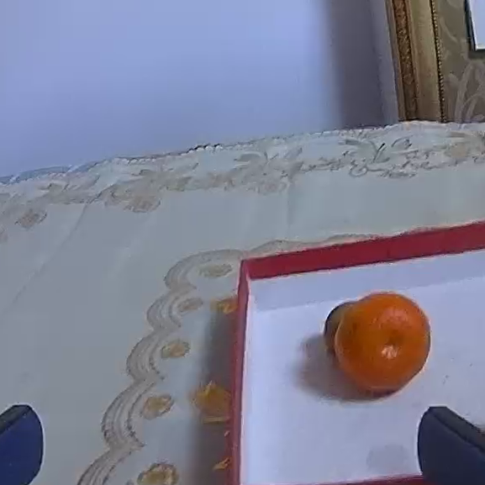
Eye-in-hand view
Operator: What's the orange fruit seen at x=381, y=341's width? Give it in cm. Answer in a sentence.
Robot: A gripper closing on the orange fruit seen at x=381, y=341 needs an opening of about 4.6 cm.
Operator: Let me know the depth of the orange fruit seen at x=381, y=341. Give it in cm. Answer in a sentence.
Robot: The orange fruit seen at x=381, y=341 is at a depth of 27.7 cm.
